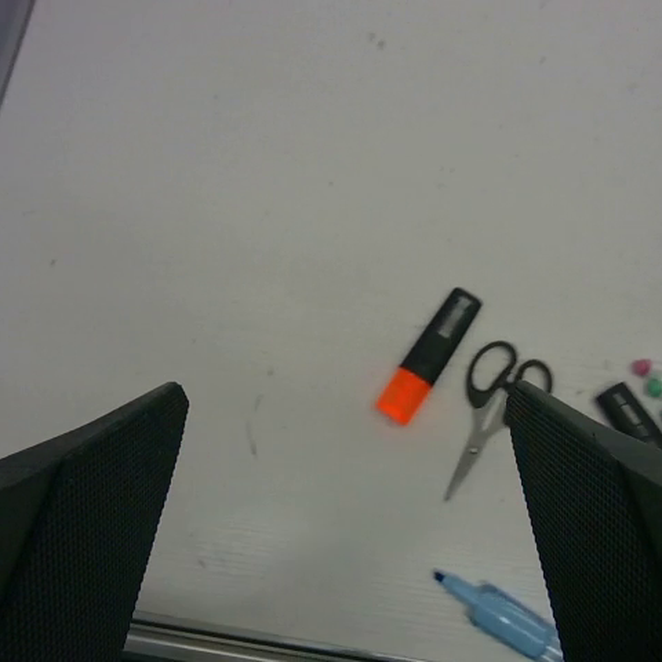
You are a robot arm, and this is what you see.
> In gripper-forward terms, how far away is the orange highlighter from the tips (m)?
The remaining forward travel before the fingers are even with the orange highlighter is 0.155 m.
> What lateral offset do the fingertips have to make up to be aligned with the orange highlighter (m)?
Taken left-right from the claw, the orange highlighter is located 0.049 m right.
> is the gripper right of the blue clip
No
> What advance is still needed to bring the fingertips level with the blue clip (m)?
Ignoring sideways offset, the blue clip is ahead of the fingertips along the gripper's pointing direction by 0.009 m.
